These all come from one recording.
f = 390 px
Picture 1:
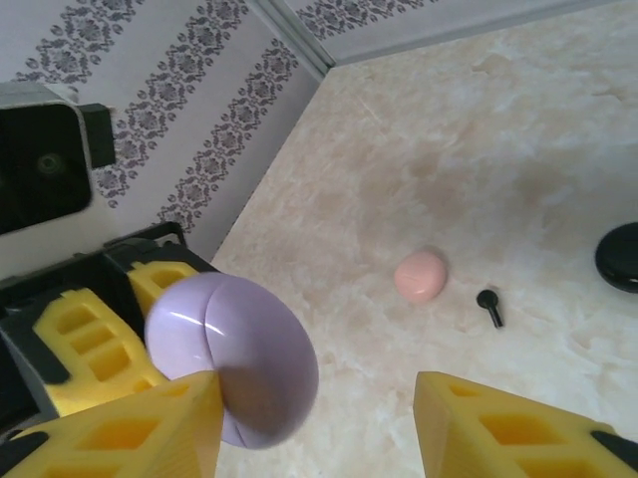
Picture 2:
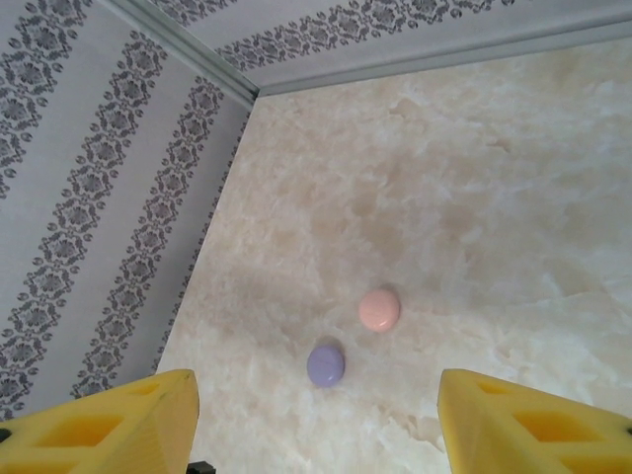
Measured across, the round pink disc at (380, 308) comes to 5 centimeters.
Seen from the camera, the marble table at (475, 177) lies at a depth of 43 centimeters.
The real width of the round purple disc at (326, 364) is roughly 5 centimeters.
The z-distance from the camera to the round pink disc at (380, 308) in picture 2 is 44 centimeters.
